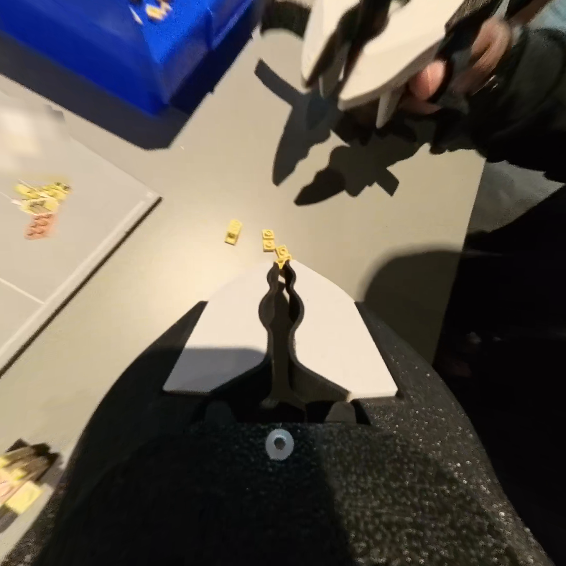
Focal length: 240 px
<question>Give me the range from the camera to the grey table @ (199, 291). Use cm.</question>
<answer>16.1 centimetres</answer>
<question>whats closer to the camera the point at (325, 303) or the point at (404, 531)</question>
<answer>the point at (404, 531)</answer>
<question>Please report the distance between the lens and the point at (195, 85). Use cm.</question>
<answer>19.2 centimetres</answer>
<question>What's the depth to the point at (462, 308) in cm?</question>
<answer>21.9 centimetres</answer>
<question>How distant is the grey table @ (199, 291) from the point at (462, 308) in cm?</question>
<answer>23.0 centimetres</answer>
<question>Could you estimate how far the point at (408, 404) is from the camera in cm?</question>
<answer>6.0 centimetres</answer>
